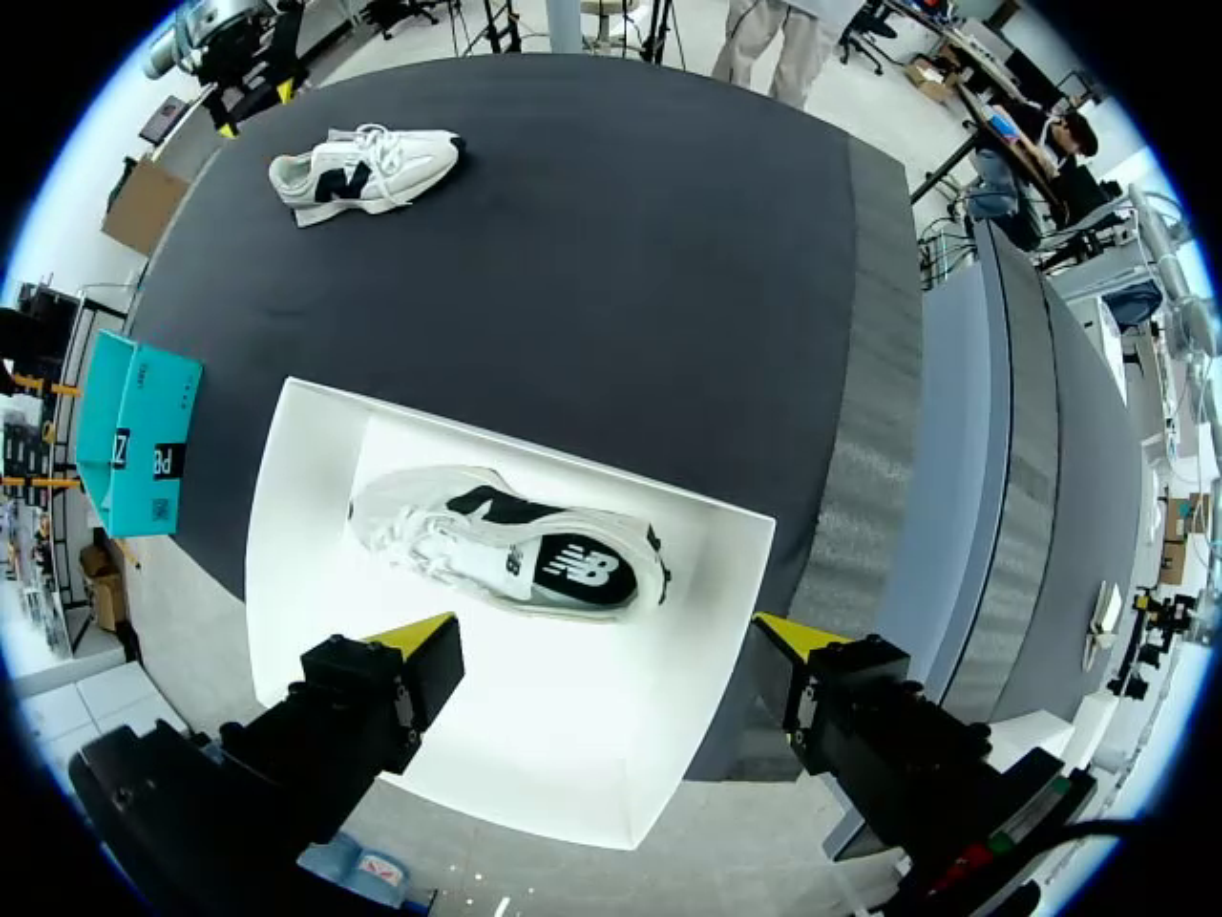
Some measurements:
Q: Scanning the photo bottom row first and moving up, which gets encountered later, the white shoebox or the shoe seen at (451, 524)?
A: the shoe
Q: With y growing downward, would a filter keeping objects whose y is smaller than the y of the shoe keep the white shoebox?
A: no
